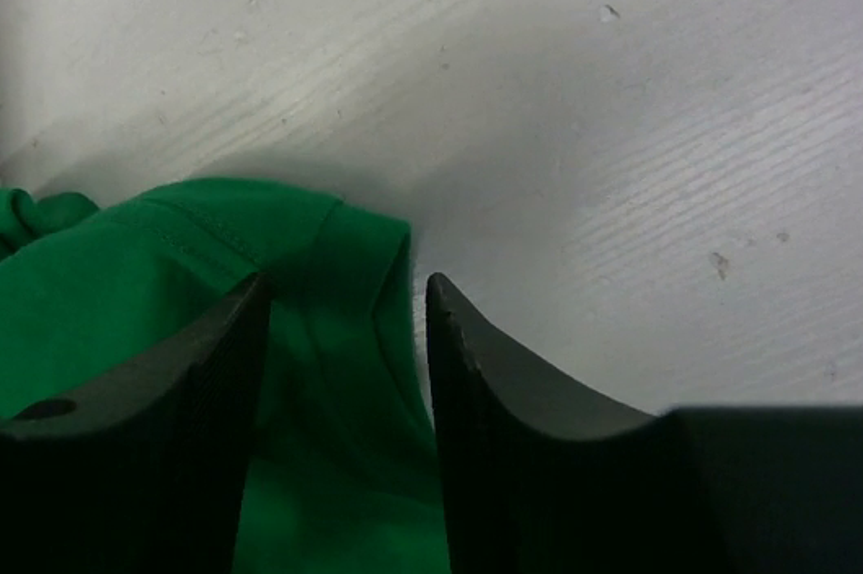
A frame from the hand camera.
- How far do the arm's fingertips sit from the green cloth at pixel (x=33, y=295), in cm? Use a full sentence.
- The distance separating the green cloth at pixel (x=33, y=295) from the fingertips is 7.6 cm.
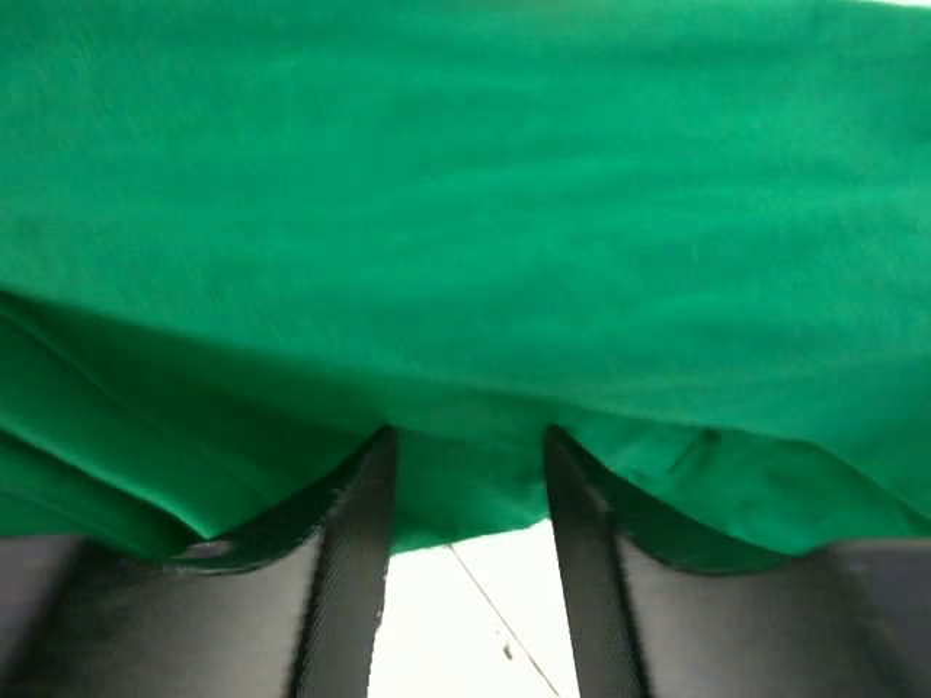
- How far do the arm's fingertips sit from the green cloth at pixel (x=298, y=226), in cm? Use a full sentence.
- The distance separating the green cloth at pixel (x=298, y=226) from the fingertips is 6.7 cm.
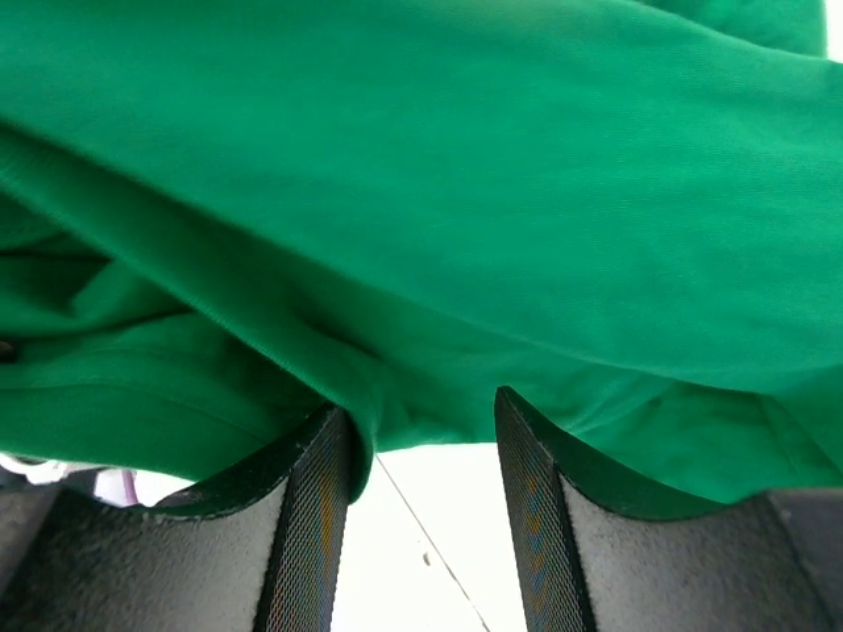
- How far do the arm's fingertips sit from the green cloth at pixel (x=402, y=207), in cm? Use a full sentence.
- The distance separating the green cloth at pixel (x=402, y=207) from the fingertips is 5.3 cm.
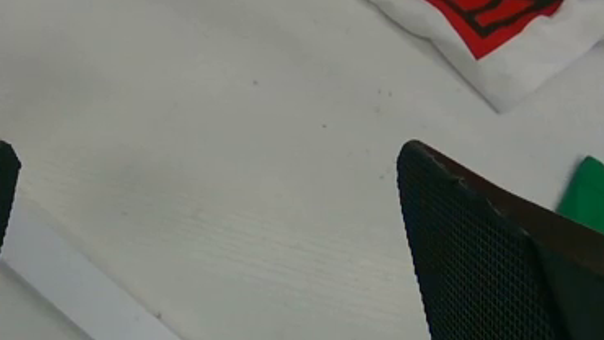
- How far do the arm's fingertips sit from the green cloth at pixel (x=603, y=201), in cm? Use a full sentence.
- The distance separating the green cloth at pixel (x=603, y=201) from the fingertips is 39.7 cm.
